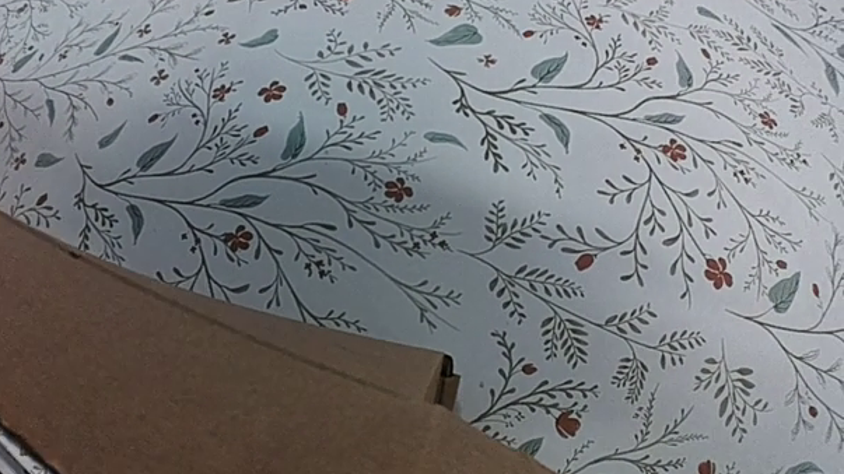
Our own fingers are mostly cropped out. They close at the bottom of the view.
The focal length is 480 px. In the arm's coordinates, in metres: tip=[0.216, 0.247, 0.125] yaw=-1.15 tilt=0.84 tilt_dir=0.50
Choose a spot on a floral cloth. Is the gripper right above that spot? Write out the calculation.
Floral cloth: pixel (515, 133)
Spot straight below the gripper: (425, 442)
Error right in the picture ≈ 0.056 m
Error up in the picture ≈ 0.158 m
Picture right, in the arm's axes = (cos(yaw), sin(yaw)) = (cos(-1.15), sin(-1.15)) = (0.408, -0.913)
Picture up, in the arm's axes = (-sin(yaw), cos(yaw)) = (0.913, 0.408)
Move = error right · picture right + error up · picture up = 0.056 · (0.408, -0.913) + 0.158 · (0.913, 0.408) = (0.167, 0.013) m
Target = tip + move = (0.216, 0.247) + (0.167, 0.013) = (0.383, 0.260) m
Distance to move = √(0.167² + 0.013²) = 0.168 m
Lined up (within 0.02 m)? 0.168 ≥ 0.02, so no
